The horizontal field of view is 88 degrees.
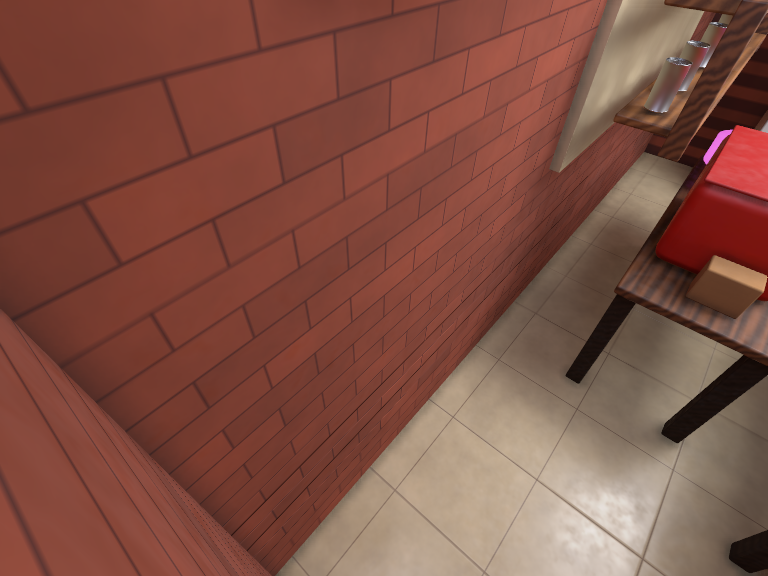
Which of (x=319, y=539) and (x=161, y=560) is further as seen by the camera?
(x=319, y=539)

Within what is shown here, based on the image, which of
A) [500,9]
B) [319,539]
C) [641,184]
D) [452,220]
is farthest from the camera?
[641,184]

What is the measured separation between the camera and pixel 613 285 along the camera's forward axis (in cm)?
235.1

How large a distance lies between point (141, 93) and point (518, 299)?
214.7 cm

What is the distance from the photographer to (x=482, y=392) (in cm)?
184.6

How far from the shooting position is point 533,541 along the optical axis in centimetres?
143.5

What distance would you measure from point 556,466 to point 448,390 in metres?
0.52

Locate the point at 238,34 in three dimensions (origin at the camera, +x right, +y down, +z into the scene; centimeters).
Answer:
(-14.6, -25.5, 40.2)

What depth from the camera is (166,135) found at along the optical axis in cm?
39.6

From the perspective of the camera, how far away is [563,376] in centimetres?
191.3

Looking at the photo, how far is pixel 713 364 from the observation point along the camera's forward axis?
77.86 inches

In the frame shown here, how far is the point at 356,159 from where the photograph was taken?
2.075ft

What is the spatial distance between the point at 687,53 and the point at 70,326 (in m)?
1.83

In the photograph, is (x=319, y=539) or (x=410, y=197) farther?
(x=319, y=539)

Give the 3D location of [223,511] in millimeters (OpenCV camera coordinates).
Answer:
(-344, 479, 858)

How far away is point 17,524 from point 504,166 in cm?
118.7

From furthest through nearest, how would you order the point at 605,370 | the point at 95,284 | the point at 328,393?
the point at 605,370 > the point at 328,393 > the point at 95,284

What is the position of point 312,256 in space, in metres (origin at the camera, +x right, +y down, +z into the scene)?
(-0.119, -0.052, 0.666)

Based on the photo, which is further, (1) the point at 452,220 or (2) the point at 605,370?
(2) the point at 605,370

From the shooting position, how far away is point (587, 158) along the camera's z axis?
6.254ft

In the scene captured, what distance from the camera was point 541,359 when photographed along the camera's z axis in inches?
77.91

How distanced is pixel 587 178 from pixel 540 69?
1341 millimetres

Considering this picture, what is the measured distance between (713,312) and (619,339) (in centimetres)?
73.2
